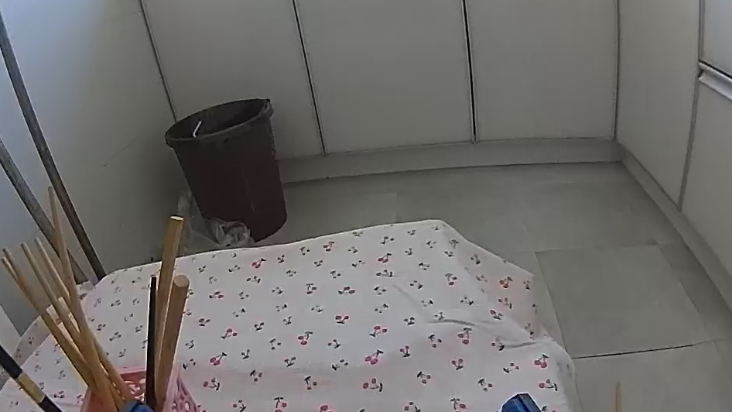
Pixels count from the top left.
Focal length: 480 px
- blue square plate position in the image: no blue square plate in this image
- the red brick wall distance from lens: no red brick wall in this image
